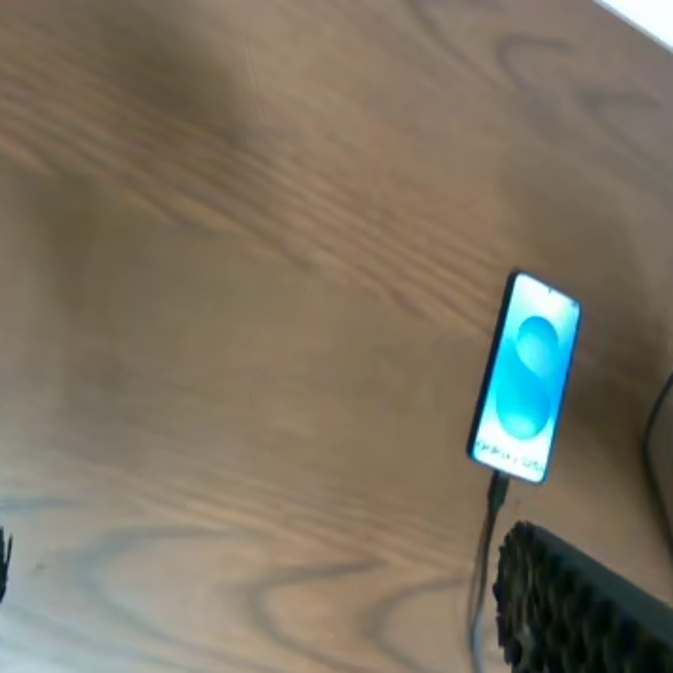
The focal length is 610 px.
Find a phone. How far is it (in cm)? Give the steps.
Pixel: (519, 405)
Endpoints: (504, 473), (547, 286)
Apparent span = √((547 − 504)² + (473 − 286)²) = 192 px
True span ≈ 15.9 cm
Distance = focal length × true span / apparent span = 610 × 15.9 / 192 = 50.5 cm
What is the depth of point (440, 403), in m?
0.463
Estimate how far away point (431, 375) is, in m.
0.463
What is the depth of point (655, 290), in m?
0.565
